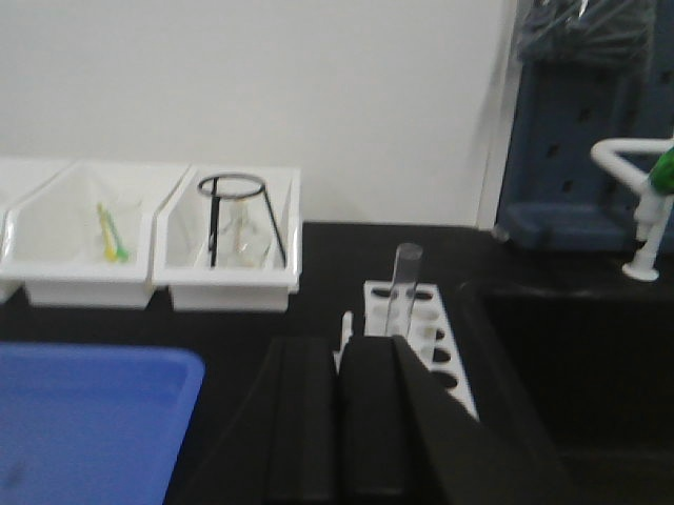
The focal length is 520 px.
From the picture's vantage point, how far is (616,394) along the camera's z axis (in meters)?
0.736

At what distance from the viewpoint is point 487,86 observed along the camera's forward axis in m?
0.768

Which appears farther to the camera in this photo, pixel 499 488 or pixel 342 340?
pixel 342 340

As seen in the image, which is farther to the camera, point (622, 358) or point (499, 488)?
point (622, 358)

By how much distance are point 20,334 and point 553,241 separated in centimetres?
67.7

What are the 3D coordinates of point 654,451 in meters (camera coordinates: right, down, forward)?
(0.464, 0.313, 0.763)

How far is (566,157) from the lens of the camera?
0.787m

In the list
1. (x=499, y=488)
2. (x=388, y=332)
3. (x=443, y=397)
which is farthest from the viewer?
(x=388, y=332)

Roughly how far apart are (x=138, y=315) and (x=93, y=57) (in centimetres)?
38.9

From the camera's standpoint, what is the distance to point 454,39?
73.8 cm

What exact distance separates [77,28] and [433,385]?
0.791 metres

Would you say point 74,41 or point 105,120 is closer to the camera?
point 74,41

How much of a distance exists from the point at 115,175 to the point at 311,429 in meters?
0.738

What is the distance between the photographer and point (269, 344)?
55.3 cm

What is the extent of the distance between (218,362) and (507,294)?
1.226 feet

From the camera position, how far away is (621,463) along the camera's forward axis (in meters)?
0.770

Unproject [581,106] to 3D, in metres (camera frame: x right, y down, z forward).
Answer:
(0.354, -0.188, 0.754)

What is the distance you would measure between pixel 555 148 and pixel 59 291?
0.692 meters

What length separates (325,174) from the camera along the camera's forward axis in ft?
2.688

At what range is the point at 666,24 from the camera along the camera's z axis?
70.1 cm

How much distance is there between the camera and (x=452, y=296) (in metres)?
0.660

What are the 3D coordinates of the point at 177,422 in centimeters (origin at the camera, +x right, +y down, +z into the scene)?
(-12.4, 14.6, 41.3)

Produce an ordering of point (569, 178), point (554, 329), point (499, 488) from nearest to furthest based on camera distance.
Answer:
1. point (499, 488)
2. point (554, 329)
3. point (569, 178)
